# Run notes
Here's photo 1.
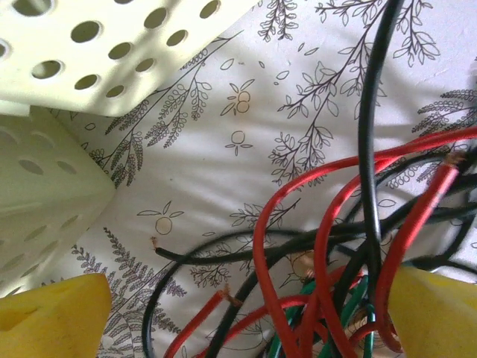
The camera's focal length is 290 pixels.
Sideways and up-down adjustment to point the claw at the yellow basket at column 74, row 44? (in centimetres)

left by 4.4 and up by 7.1

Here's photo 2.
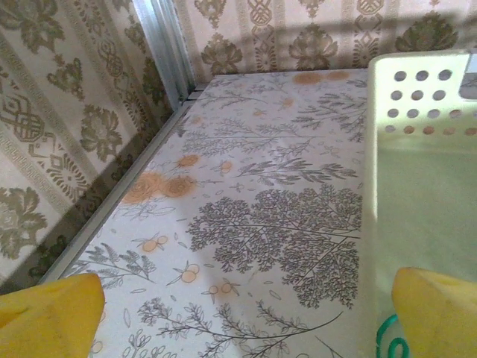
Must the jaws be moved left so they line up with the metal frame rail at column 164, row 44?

Yes

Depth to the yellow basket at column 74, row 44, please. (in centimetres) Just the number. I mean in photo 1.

7.3

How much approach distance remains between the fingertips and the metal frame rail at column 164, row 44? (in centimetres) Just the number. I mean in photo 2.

41.9

